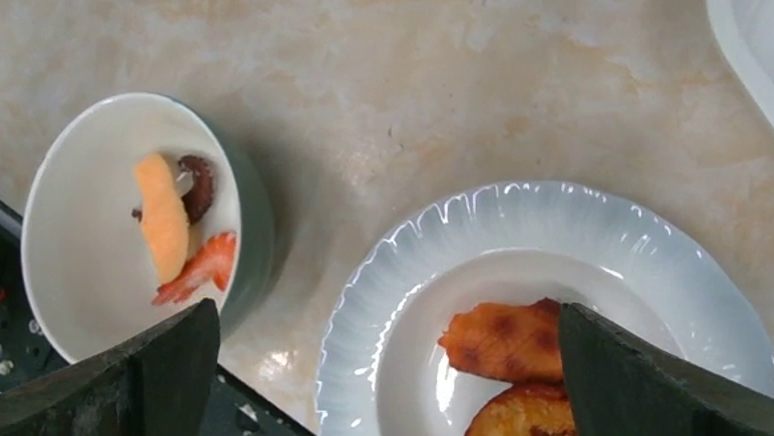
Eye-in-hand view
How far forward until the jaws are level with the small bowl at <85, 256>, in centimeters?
13.9 cm
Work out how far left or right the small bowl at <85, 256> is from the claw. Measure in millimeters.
193 mm left
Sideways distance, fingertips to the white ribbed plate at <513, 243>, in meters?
0.056 m right
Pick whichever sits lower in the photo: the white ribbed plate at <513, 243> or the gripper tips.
the gripper tips
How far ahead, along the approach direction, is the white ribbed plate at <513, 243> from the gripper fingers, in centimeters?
9.1 cm
